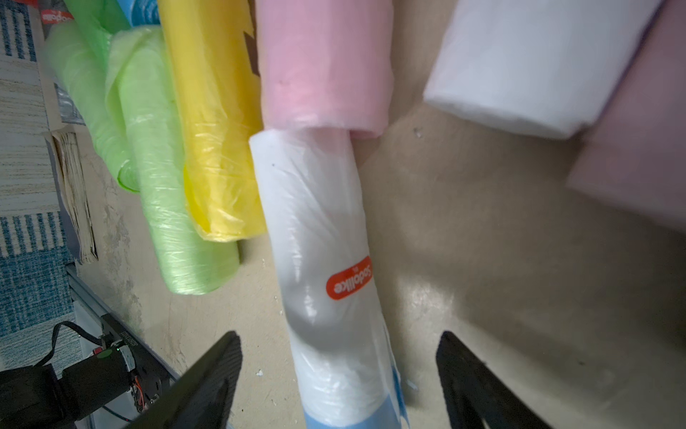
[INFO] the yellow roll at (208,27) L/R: Left
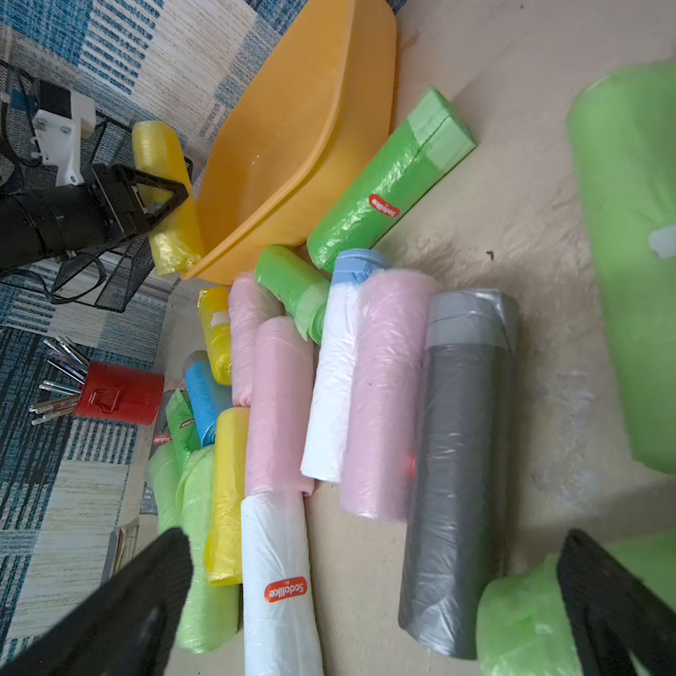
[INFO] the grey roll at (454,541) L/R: Right
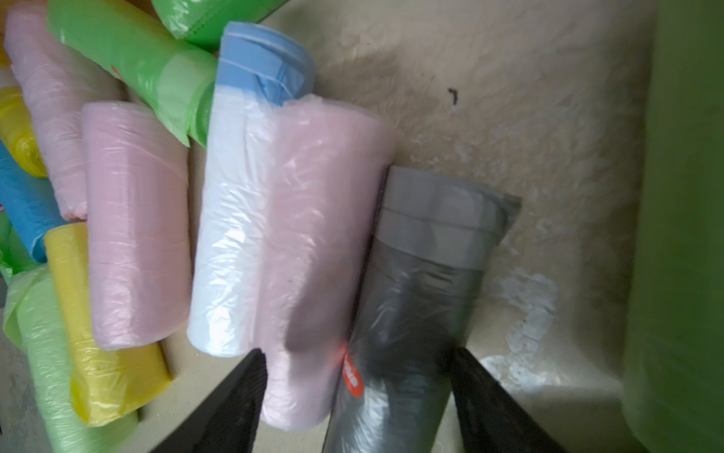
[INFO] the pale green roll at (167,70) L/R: Left
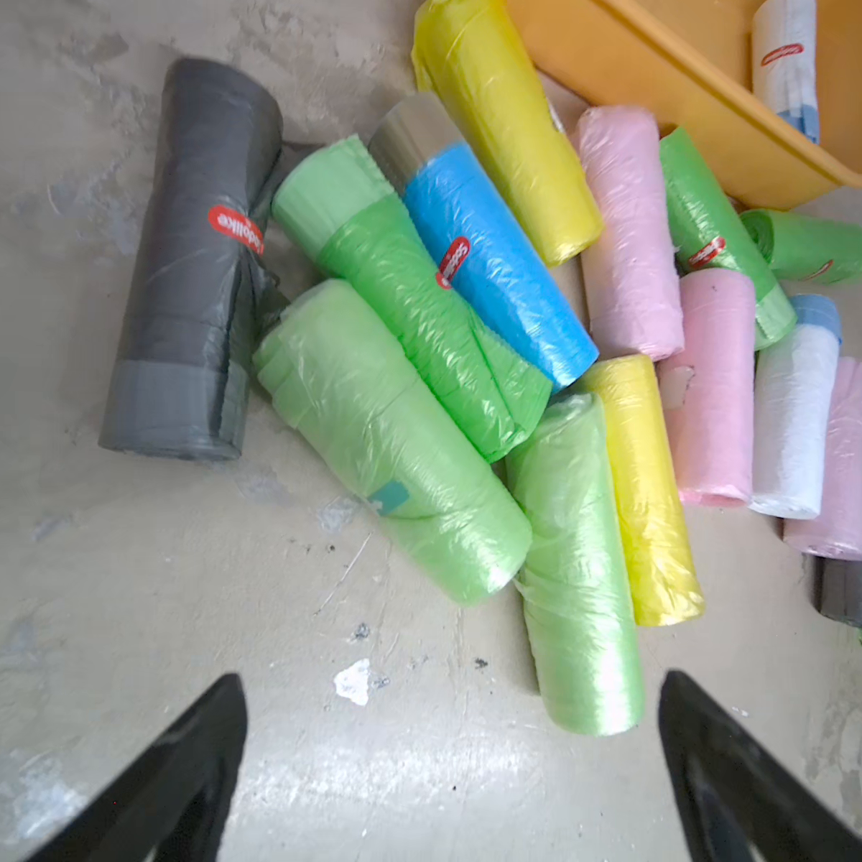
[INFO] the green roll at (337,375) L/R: Left
